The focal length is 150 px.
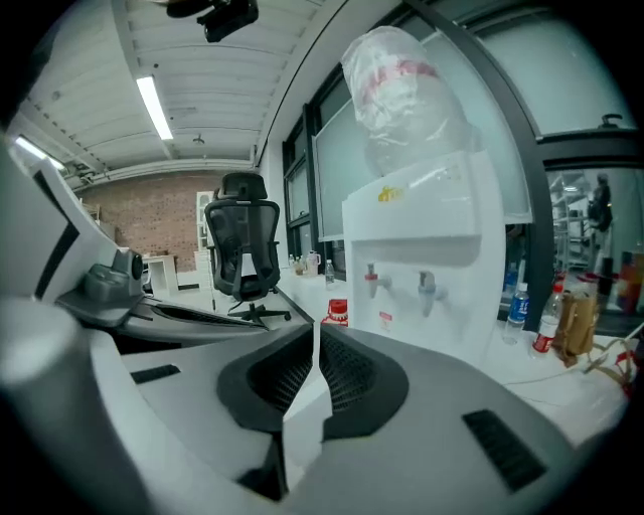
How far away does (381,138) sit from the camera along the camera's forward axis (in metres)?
0.27

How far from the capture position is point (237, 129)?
2038 millimetres

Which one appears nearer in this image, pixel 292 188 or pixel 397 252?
pixel 397 252

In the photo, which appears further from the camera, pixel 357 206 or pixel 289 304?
pixel 289 304

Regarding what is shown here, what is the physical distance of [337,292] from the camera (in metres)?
1.05

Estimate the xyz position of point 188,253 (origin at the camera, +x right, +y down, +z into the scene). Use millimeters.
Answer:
(-2666, 26, 2498)

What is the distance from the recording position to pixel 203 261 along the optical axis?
2.19 meters

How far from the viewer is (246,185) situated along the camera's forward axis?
0.90 meters

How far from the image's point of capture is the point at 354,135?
1.06 metres

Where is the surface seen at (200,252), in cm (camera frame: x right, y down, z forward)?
(-202.6, 0.5, 217.5)

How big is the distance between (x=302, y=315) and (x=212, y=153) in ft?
11.65

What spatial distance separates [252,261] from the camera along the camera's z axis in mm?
1008

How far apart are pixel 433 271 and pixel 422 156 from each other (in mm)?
210

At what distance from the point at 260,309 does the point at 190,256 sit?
7.789ft

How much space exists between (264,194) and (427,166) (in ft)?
3.46

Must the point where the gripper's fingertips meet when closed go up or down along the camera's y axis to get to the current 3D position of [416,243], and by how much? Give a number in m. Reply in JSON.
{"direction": "up", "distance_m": 0.066}

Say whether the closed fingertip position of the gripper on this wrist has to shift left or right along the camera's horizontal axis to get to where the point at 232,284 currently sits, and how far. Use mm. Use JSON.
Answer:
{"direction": "left", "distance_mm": 605}

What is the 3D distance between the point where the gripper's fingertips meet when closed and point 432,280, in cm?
17.6

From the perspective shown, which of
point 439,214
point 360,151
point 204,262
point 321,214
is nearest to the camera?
point 439,214

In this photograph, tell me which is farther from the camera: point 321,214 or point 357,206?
point 321,214

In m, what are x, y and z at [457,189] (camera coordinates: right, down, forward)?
(0.163, -0.076, 0.138)

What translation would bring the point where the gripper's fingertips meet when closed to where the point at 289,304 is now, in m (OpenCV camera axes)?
(-0.363, 0.550, 1.597)

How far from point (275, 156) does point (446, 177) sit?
9.189ft

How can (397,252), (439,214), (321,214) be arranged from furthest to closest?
(321,214)
(397,252)
(439,214)

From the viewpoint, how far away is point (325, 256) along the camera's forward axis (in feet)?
5.50

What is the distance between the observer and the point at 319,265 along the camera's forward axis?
1649mm

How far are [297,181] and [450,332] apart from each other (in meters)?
2.33
